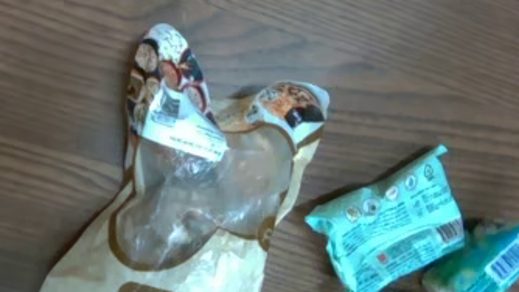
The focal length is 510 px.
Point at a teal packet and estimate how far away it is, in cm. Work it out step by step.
Location: (390, 224)
Edge pixels: (368, 184), (412, 270)
Size in pixels = √((412 - 368)² + (270 - 184)²) = 97 px
Real size ≈ 6.9 cm
Depth = focal length × real size / size in pixels = 510 × 6.9 / 97 = 36.3 cm
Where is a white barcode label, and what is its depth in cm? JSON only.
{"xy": [515, 255], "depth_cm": 34.1}
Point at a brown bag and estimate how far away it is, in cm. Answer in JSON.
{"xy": [153, 286], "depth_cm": 31.3}
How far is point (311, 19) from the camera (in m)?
0.357
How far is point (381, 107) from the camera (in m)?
0.371
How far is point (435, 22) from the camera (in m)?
0.374
